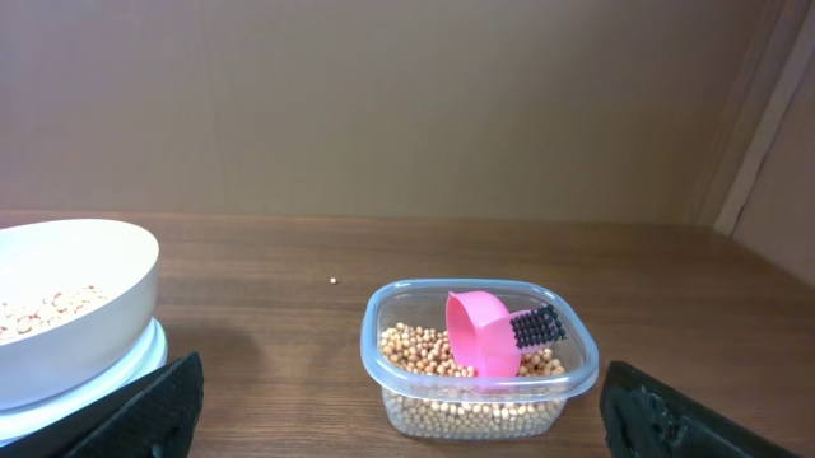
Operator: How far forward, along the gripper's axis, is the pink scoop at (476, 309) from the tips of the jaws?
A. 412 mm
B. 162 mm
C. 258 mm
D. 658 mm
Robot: B
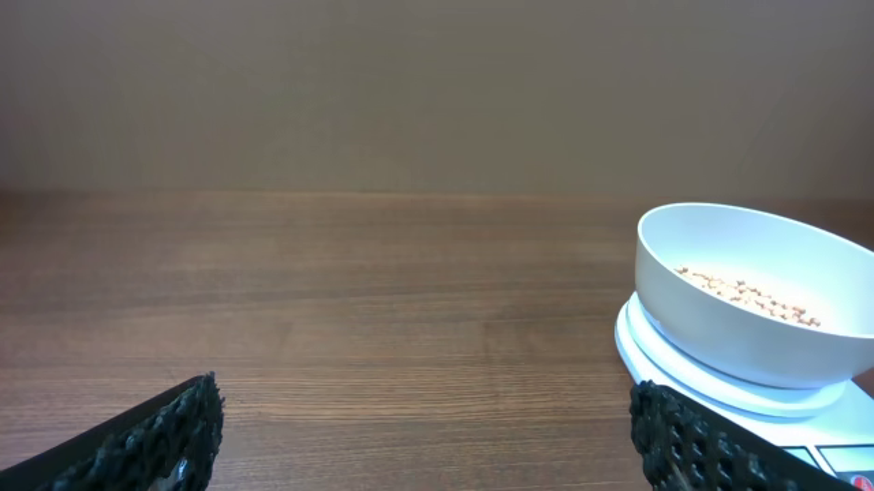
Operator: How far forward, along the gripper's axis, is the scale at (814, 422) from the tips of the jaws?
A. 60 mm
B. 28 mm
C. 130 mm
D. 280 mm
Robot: C
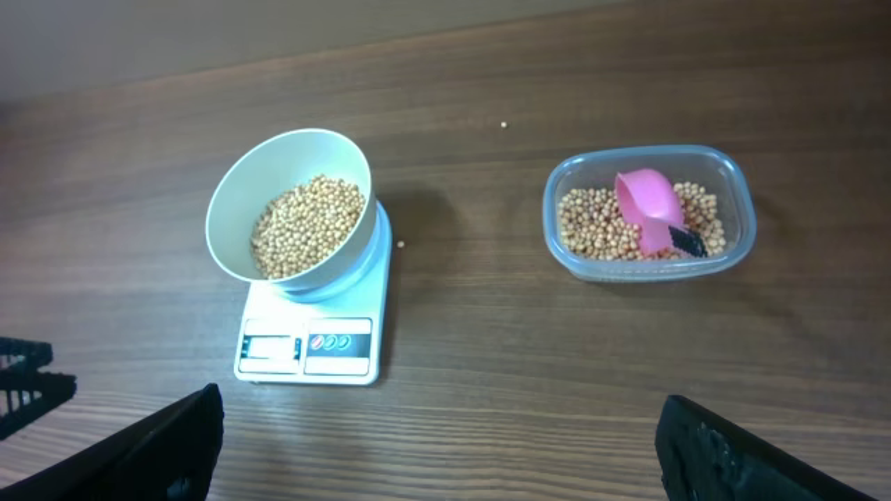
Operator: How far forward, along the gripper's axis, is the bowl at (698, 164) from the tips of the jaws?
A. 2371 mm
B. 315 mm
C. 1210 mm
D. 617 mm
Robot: B
